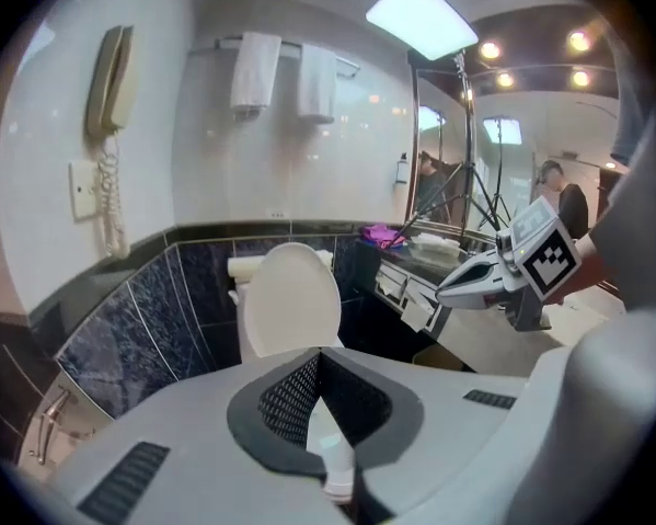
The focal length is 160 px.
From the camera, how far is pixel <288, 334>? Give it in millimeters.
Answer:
That's 555 millimeters.
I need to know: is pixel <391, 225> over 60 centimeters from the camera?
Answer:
Yes.
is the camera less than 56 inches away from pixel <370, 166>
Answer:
Yes.
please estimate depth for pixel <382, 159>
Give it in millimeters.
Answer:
It's roughly 760 millimeters from the lens.
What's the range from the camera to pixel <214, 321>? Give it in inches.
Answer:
About 26.1 inches.
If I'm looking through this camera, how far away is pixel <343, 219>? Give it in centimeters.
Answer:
About 78.2 centimeters.
